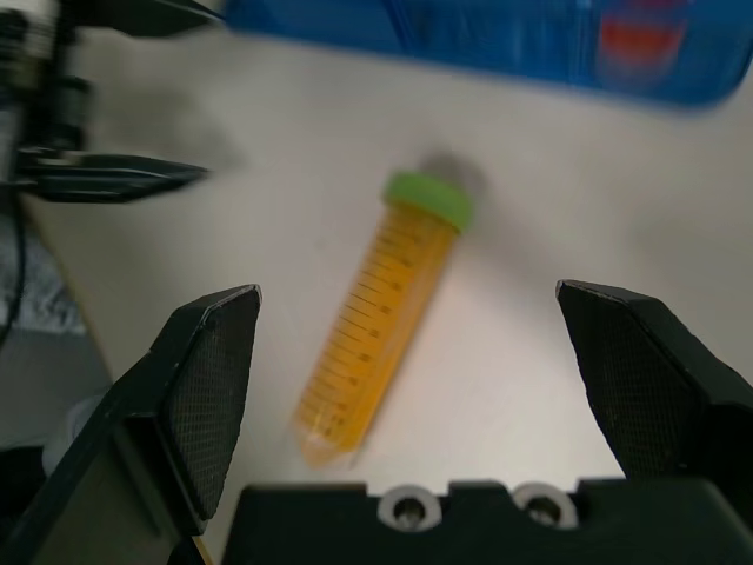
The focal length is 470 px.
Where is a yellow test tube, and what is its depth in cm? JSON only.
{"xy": [430, 211], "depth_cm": 17.2}
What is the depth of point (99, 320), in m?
0.24
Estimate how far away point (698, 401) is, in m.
0.06
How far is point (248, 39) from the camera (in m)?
0.23
